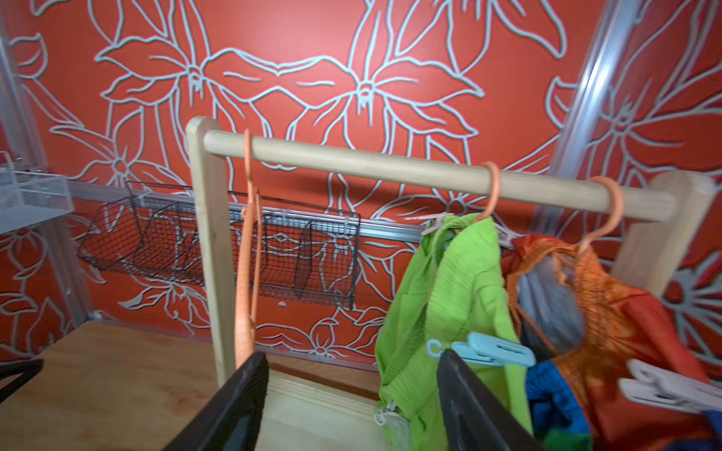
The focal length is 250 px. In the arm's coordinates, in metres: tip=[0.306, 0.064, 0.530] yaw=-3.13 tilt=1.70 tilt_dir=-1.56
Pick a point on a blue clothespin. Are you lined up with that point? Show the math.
Blue clothespin: at (488, 350)
Going straight down, the gripper lands: below the picture
Error right in the picture ≈ 0.100 m
Error up in the picture ≈ 0.069 m
Picture right, in the arm's axes = (cos(yaw), sin(yaw)) = (cos(-3.13), sin(-3.13)) = (-1.000, -0.012)
Picture up, in the arm's axes = (-sin(yaw), cos(yaw)) = (0.012, -1.000)
Move = error right * picture right + error up * picture up = 0.100 * (-1.000, -0.012) + 0.069 * (0.012, -1.000) = (-0.099, -0.070) m
Goal = tip + move = (0.306, 0.064) + (-0.099, -0.070) = (0.207, -0.006) m
Distance to move = sqrt((-0.099)^2 + (-0.070)^2) = 0.121 m
Lined up (within 0.02 m)? 0.121 >= 0.02, so no
